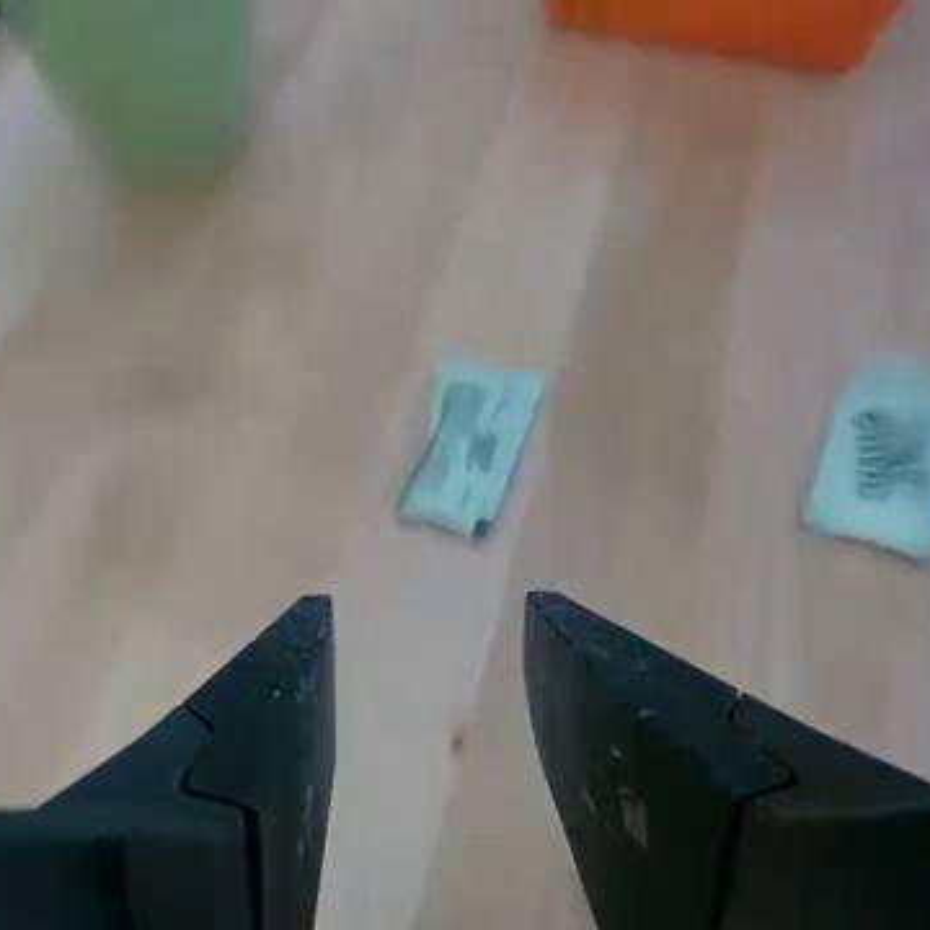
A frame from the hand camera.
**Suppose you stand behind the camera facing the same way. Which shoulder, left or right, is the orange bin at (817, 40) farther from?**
left

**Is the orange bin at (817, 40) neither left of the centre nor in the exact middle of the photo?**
yes

